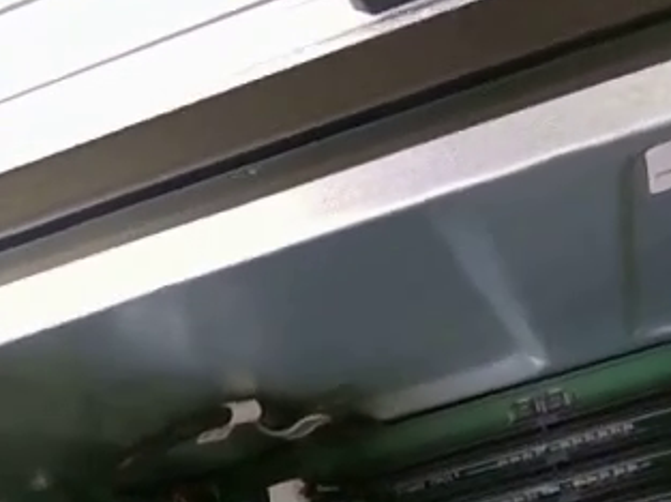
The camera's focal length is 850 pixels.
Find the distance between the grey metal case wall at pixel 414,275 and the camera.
Looks like 14 cm.
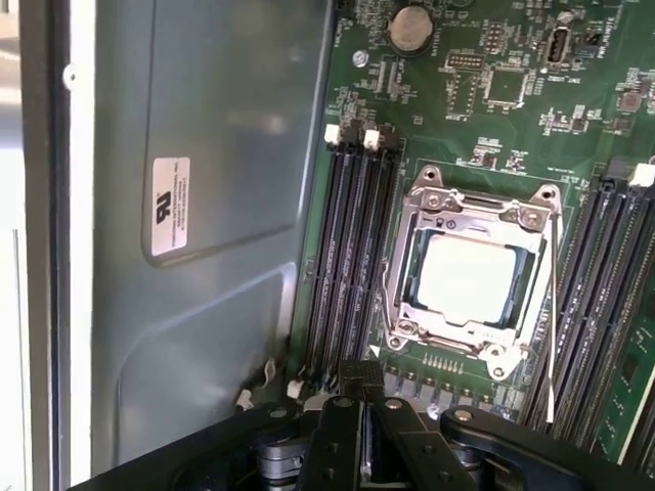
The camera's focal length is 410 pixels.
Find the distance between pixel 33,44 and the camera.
Looks like 8 cm.
